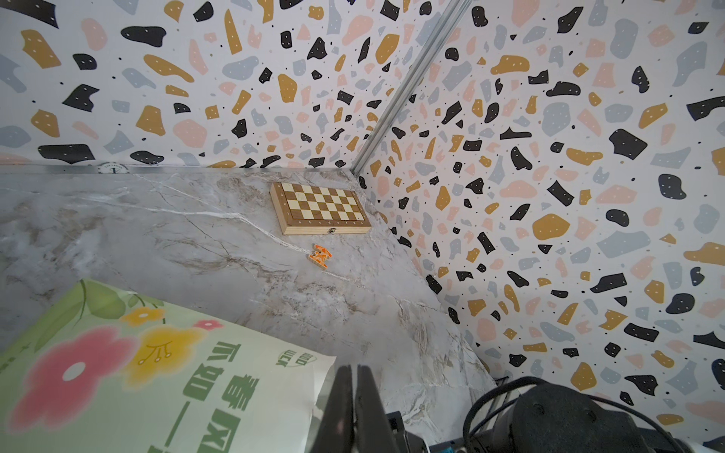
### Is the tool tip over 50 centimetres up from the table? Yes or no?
No.

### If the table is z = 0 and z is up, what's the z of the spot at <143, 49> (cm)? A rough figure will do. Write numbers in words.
Eighteen centimetres.

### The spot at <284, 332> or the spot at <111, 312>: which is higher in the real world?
The spot at <111, 312>.

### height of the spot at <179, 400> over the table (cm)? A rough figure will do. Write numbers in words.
Eighteen centimetres.

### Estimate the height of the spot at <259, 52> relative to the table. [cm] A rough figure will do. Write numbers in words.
Twenty-three centimetres.

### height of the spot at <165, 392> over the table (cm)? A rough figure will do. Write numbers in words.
Seventeen centimetres.

